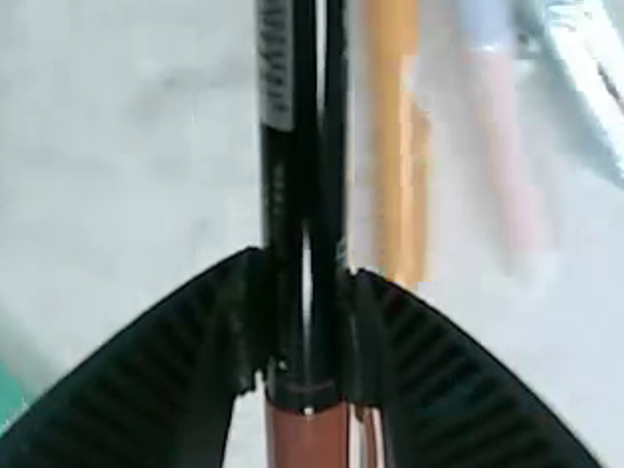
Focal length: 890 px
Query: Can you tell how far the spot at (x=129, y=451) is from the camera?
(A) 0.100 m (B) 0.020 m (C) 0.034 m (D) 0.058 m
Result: A
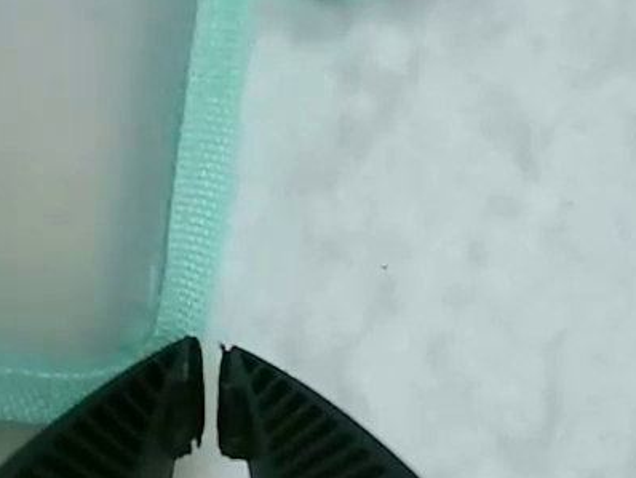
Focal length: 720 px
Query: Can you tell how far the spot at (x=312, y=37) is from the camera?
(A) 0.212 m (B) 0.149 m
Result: B
